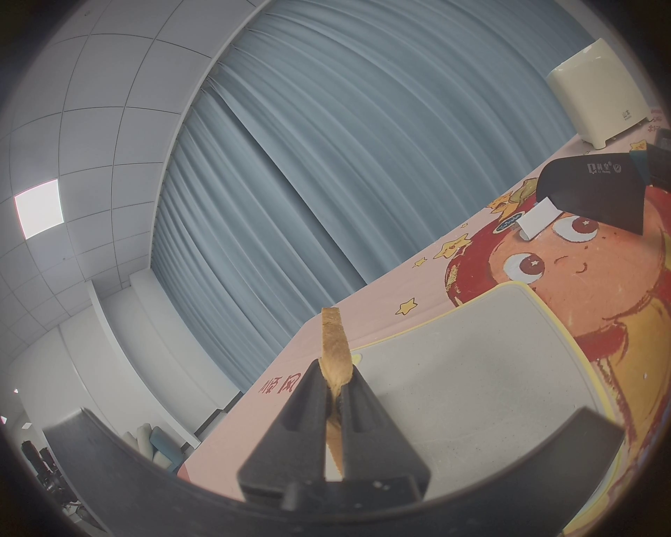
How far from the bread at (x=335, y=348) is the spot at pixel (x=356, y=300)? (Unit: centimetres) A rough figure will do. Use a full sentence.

Between the spot at pixel (x=356, y=300) and the bread at (x=335, y=348), the distance is 39 cm.

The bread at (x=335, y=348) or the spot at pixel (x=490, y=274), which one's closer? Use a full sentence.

Between the spot at pixel (x=490, y=274) and the bread at (x=335, y=348), the one that comes first in depth is the bread at (x=335, y=348).

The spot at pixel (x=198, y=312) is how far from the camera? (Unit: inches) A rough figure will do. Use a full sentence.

The camera is separated from the spot at pixel (x=198, y=312) by 83 in.

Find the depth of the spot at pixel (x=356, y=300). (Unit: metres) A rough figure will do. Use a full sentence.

Relative to the camera, the spot at pixel (x=356, y=300) sits at a depth of 0.46 m.

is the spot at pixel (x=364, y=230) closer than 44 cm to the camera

no

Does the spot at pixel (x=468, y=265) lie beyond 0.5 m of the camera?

no

